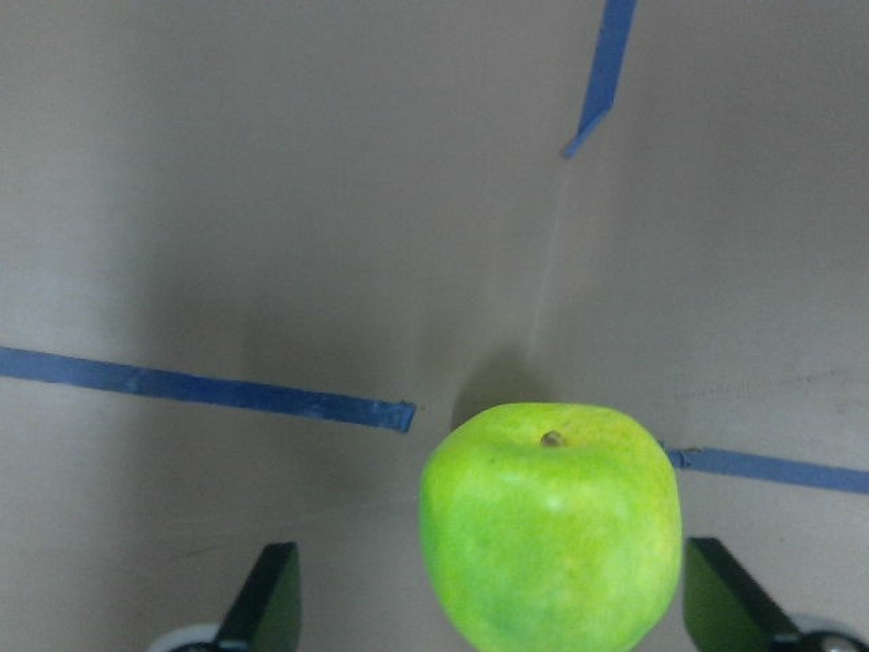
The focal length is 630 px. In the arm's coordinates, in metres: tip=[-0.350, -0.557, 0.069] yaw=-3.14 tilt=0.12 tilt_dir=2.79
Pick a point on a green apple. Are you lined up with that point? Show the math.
Green apple: pixel (550, 522)
Going straight down, the gripper lands at: (486, 553)
Offset right in the image ≈ 0.016 m
Offset up in the image ≈ 0.008 m
Image right, in the arm's axes = (cos(yaw), sin(yaw)) = (cos(-3.14), sin(-3.14)) = (-1.000, -0.002)
Image up, in the arm's axes = (-sin(yaw), cos(yaw)) = (0.002, -1.000)
Move = offset right × image right + offset up × image up = 0.016 × (-1.000, -0.002) + 0.008 × (0.002, -1.000) = (-0.016, -0.008) m
Goal = tip + move = (-0.350, -0.557) + (-0.016, -0.008) = (-0.366, -0.565) m
Distance to move = √((-0.016)² + (-0.008)²) = 0.018 m
Lined up (within 0.02 m)? 0.018 < 0.02, so yes
